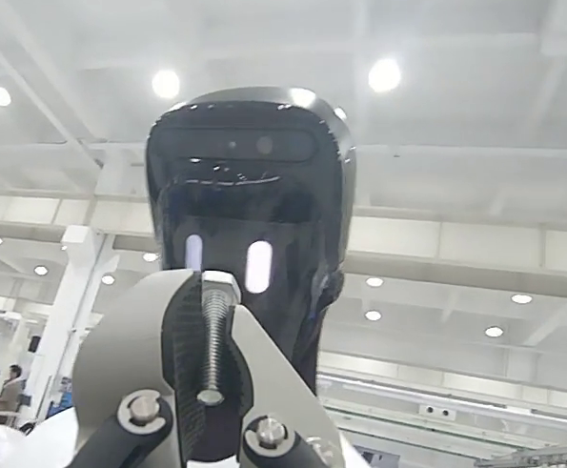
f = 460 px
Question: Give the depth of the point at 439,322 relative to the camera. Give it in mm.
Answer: 7583

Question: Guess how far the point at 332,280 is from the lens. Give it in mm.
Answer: 364

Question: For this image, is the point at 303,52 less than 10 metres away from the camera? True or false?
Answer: true

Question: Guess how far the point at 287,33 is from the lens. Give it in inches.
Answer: 172.6

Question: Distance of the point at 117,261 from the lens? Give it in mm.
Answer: 6927

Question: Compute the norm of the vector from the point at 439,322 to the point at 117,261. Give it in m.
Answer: 5.208

